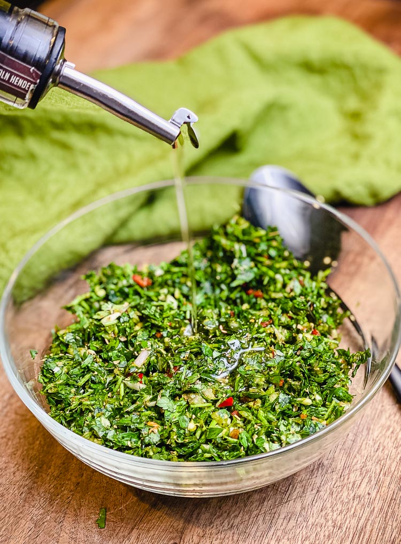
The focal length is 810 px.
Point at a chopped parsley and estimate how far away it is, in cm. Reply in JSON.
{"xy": [213, 368], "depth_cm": 36.2}
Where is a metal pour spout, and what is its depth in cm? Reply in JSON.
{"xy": [125, 107], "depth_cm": 32.0}
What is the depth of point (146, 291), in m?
0.411
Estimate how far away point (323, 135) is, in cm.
53.1
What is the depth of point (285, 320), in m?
0.387
